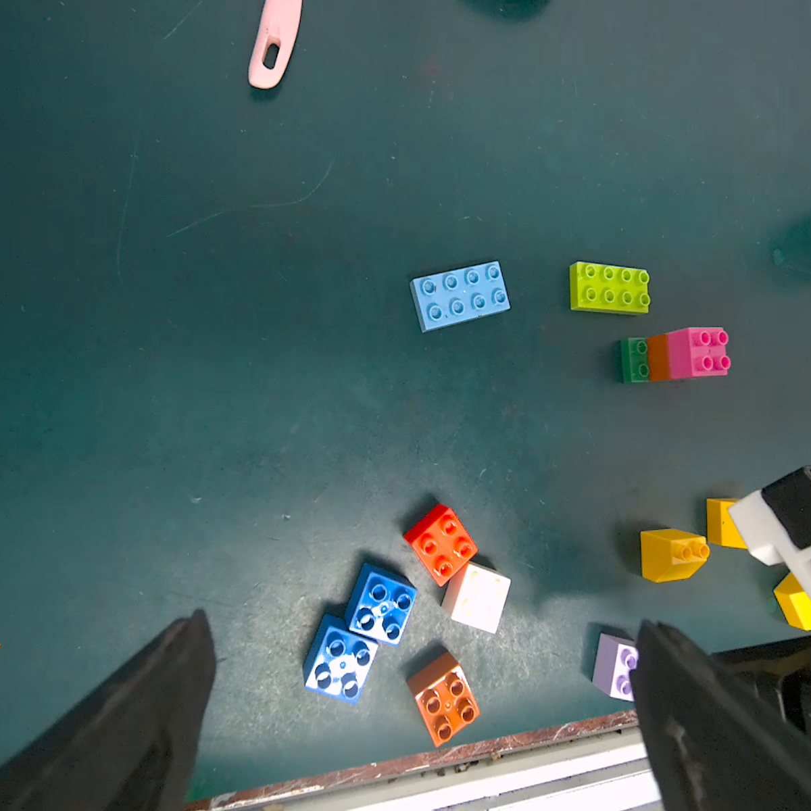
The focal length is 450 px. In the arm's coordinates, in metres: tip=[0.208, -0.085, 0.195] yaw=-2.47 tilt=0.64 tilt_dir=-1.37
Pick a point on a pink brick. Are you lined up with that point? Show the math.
Pink brick: pixel (699, 351)
Where the gripper would land, going straight down: (325, 515)
Offset right in the picture ≈ 0.238 m
Offset up in the picture ≈ 0.097 m
Picture right, in the arm's axes = (cos(yaw), sin(yaw)) = (cos(-2.47), sin(-2.47)) = (-0.783, -0.622)
Picture up, in the arm's axes = (-sin(yaw), cos(yaw)) = (0.622, -0.783)
Move = offset right · picture right + offset up · picture up = 0.238 · (-0.783, -0.622) + 0.097 · (0.622, -0.783) = (-0.126, -0.224) m
Goal = tip + move = (0.208, -0.085) + (-0.126, -0.224) = (0.082, -0.309) m
Distance to move = √((-0.126)² + (-0.224)²) = 0.257 m
Lined up (within 0.02 m)? 0.257 ≥ 0.02, so no
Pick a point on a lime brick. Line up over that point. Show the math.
Lime brick: pixel (609, 287)
Where the gripper would land, going straight down: (325, 515)
Offset right in the picture ≈ 0.197 m
Offset up in the picture ≈ 0.145 m
Picture right, in the arm's axes = (cos(yaw), sin(yaw)) = (cos(-2.47), sin(-2.47)) = (-0.783, -0.622)
Picture up, in the arm's axes = (-sin(yaw), cos(yaw)) = (0.622, -0.783)
Move = offset right · picture right + offset up · picture up = 0.197 · (-0.783, -0.622) + 0.145 · (0.622, -0.783) = (-0.064, -0.236) m
Goal = tip + move = (0.208, -0.085) + (-0.064, -0.236) = (0.144, -0.321) m
Distance to move = √((-0.064)² + (-0.236)²) = 0.245 m
Lined up before moving (within 0.02 m)? 0.245 ≥ 0.02, so no
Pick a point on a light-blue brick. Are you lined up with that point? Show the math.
Light-blue brick: pixel (459, 295)
Where the gripper would land, going straight down: (325, 515)
Offset right in the picture ≈ 0.081 m
Offset up in the picture ≈ 0.130 m
Picture right, in the arm's axes = (cos(yaw), sin(yaw)) = (cos(-2.47), sin(-2.47)) = (-0.783, -0.622)
Picture up, in the arm's axes = (-sin(yaw), cos(yaw)) = (0.622, -0.783)
Move = offset right · picture right + offset up · picture up = 0.081 · (-0.783, -0.622) + 0.130 · (0.622, -0.783) = (0.017, -0.152) m
Goal = tip + move = (0.208, -0.085) + (0.017, -0.152) = (0.225, -0.237) m
Distance to move = √(0.017² + (-0.152)²) = 0.153 m
Lined up (within 0.02 m)? 0.153 ≥ 0.02, so no
